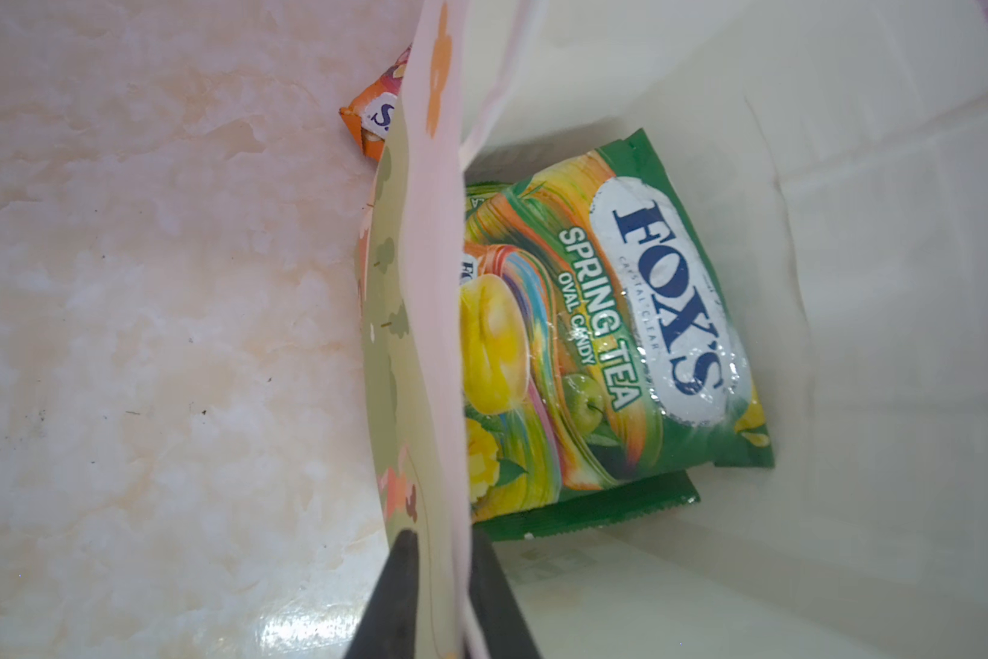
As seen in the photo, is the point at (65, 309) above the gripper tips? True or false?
True.
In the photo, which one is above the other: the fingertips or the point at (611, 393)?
The point at (611, 393).
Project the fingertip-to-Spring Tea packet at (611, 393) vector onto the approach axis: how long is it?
Roughly 0.062 m.
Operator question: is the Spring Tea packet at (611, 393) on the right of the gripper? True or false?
True.
